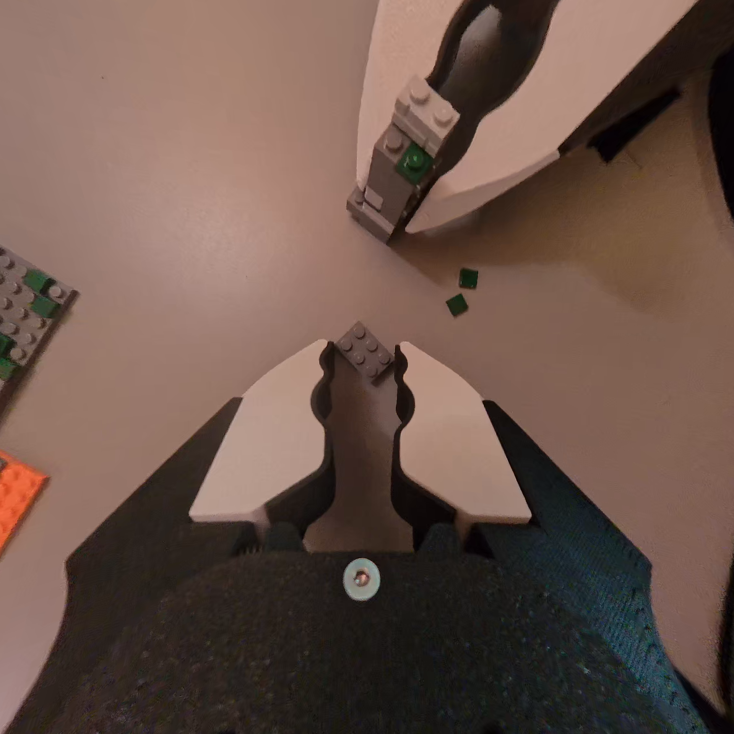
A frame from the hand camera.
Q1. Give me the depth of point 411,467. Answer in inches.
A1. Roughly 2.9 in from the viewpoint.

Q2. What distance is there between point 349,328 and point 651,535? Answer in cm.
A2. roughly 18.8 cm

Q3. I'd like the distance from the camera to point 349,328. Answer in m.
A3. Depth: 0.148 m.

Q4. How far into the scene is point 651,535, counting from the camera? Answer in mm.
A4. Approximately 159 mm.

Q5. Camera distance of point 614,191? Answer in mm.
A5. Maybe 152 mm.

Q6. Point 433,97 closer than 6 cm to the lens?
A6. No.

